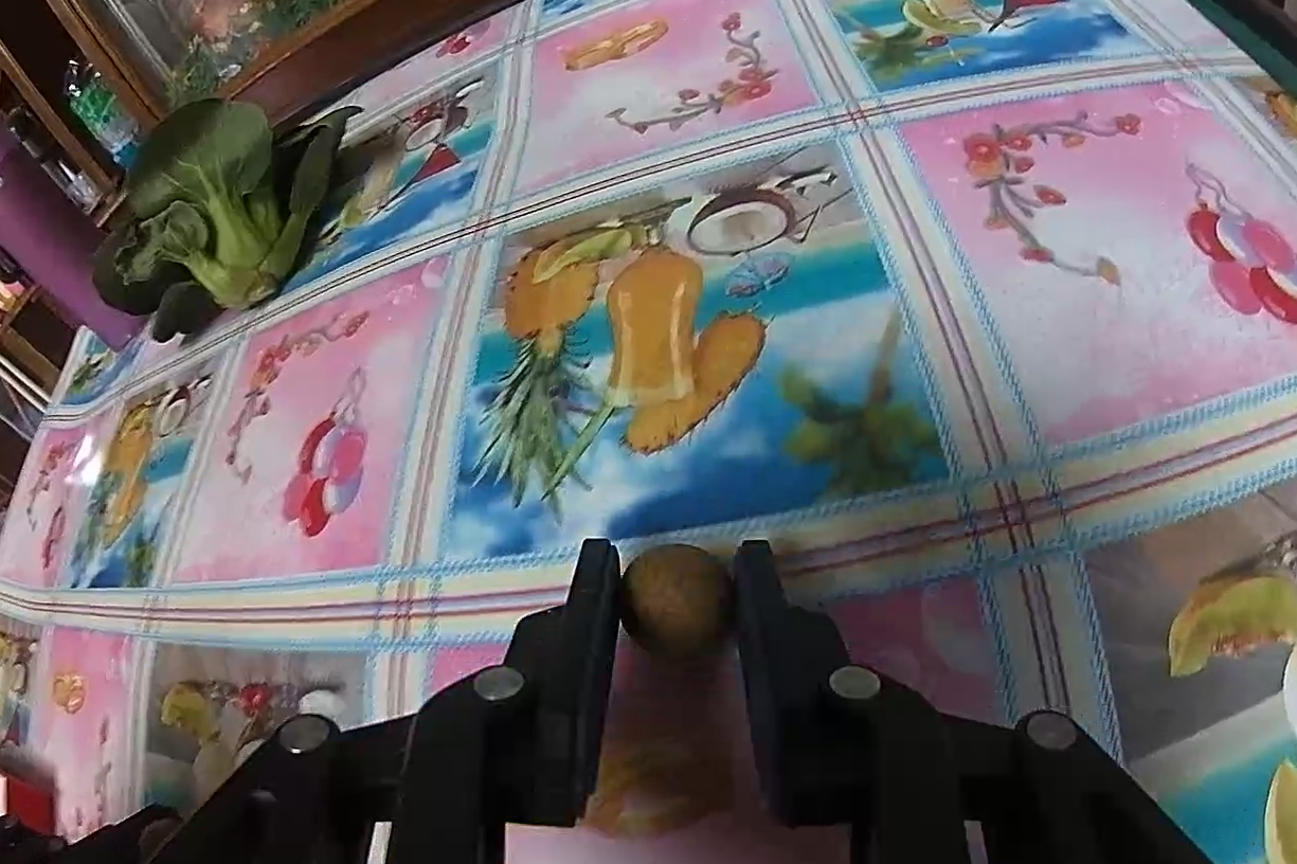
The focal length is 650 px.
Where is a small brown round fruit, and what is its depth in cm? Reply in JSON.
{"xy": [673, 598], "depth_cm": 11.0}
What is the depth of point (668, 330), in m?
0.18
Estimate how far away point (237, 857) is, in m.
0.04
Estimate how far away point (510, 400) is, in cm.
18.2
